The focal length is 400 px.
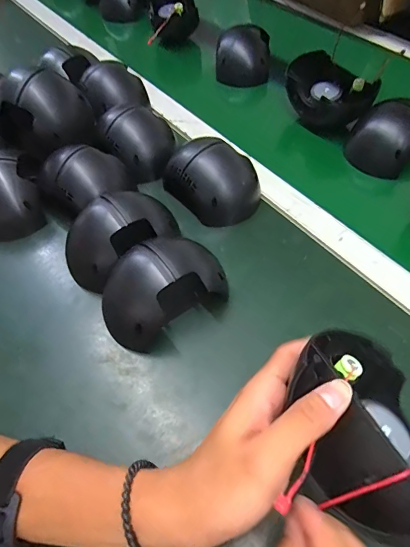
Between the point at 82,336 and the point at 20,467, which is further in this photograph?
the point at 82,336

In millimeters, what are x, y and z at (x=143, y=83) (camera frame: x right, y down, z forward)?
(-97, -299, 623)

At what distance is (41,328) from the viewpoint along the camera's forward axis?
416 millimetres

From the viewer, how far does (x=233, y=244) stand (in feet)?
1.53

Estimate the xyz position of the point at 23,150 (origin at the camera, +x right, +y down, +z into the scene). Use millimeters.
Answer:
(-230, -156, 501)

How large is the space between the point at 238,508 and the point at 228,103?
0.71m

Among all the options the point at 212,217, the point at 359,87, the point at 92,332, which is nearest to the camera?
the point at 92,332

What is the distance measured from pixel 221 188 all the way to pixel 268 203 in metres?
0.07

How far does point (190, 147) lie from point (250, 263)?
0.531ft

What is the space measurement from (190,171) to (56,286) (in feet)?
0.66

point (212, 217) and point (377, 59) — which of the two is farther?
point (377, 59)

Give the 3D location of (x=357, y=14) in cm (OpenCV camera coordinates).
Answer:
(29.1, -49.3, 75.5)

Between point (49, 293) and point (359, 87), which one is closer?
point (49, 293)

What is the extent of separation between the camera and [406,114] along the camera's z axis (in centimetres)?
51.3

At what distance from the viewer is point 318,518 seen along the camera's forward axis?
0.21m

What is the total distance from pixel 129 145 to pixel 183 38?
0.38 m

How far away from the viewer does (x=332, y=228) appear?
470 mm

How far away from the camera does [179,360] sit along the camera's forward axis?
1.244 ft

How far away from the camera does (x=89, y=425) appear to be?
34.8 centimetres

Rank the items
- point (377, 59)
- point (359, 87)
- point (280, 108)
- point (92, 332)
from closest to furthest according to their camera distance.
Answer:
point (92, 332) < point (359, 87) < point (280, 108) < point (377, 59)

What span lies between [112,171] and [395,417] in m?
0.41

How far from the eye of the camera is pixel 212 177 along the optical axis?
0.47 m

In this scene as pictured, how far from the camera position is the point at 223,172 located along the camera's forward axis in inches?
18.56
